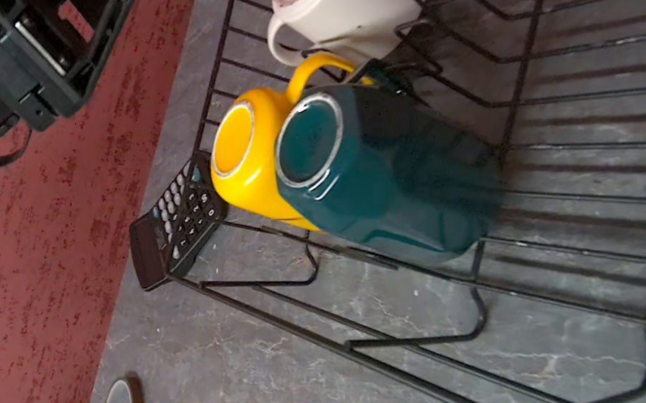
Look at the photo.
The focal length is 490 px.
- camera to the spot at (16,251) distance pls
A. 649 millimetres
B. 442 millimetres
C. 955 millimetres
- A
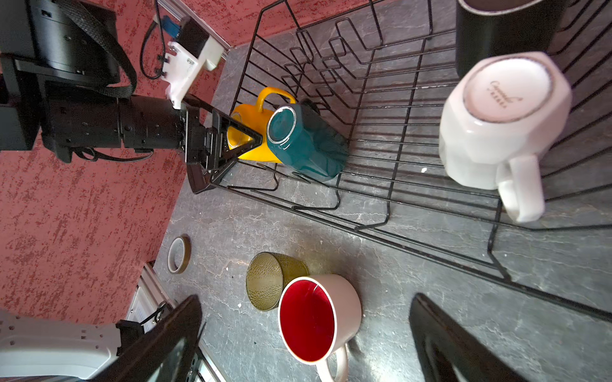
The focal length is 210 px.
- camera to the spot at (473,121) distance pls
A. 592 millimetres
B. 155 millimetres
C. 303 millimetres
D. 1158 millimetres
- B
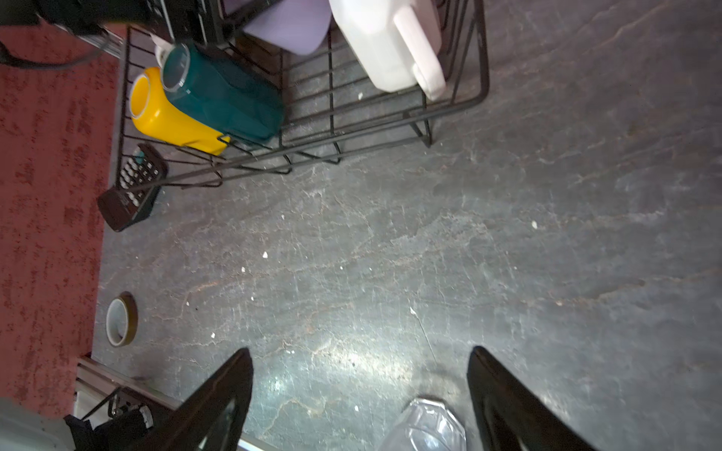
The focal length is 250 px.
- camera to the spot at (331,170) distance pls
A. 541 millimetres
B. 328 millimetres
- B
